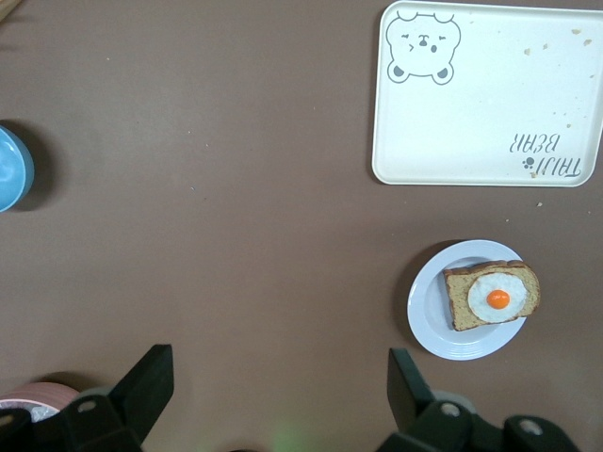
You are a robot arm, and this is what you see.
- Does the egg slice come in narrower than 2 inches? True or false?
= false
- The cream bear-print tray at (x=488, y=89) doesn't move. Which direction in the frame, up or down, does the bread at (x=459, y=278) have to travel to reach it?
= up
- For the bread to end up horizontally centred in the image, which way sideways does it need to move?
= left
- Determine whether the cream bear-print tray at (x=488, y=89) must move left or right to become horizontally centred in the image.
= left
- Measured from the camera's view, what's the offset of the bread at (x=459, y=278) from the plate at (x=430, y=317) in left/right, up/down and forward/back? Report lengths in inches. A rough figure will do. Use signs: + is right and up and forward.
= 1, 3, -2
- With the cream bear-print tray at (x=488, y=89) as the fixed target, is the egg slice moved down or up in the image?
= up
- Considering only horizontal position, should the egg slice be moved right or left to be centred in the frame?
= left
